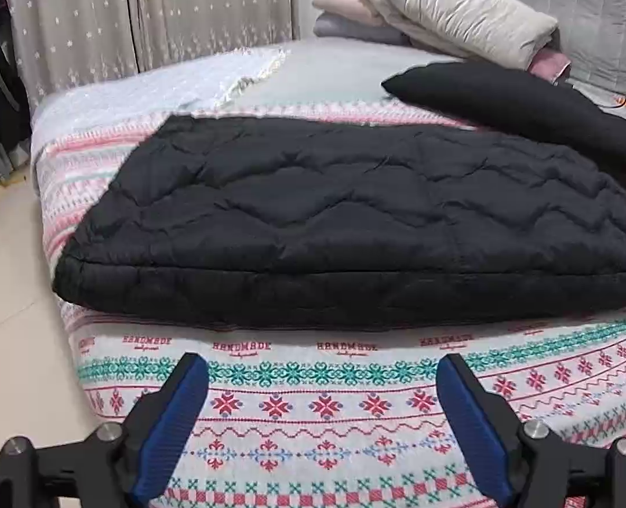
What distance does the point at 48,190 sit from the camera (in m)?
0.459

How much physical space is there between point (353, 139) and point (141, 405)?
0.286 m

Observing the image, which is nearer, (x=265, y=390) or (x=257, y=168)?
(x=265, y=390)

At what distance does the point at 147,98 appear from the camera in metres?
0.817

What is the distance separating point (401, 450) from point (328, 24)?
2087 mm

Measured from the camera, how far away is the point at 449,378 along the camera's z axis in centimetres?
10.3

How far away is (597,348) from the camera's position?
8.05 inches

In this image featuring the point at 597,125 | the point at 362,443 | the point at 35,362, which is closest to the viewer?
the point at 362,443

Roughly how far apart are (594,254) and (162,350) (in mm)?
333

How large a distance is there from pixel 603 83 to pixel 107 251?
6.258 feet

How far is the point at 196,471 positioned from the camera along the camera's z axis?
6.01 inches

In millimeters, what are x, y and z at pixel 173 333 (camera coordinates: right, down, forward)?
(-97, 54, 229)

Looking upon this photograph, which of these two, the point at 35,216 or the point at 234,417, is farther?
the point at 35,216

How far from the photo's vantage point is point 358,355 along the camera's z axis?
0.216 metres

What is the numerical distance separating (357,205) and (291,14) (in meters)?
2.885

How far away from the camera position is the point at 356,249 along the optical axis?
0.708 ft

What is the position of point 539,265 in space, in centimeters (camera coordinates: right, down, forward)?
(16.0, 0.7, 21.7)

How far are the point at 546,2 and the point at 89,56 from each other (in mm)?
2553

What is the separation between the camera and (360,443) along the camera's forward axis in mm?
161

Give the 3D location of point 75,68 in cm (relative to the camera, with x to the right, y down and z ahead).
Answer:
(-143.8, -113.2, 158.9)

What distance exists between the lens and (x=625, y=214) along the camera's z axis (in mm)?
266

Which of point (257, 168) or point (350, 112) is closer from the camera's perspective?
point (257, 168)

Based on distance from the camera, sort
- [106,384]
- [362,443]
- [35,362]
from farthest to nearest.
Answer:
1. [35,362]
2. [106,384]
3. [362,443]
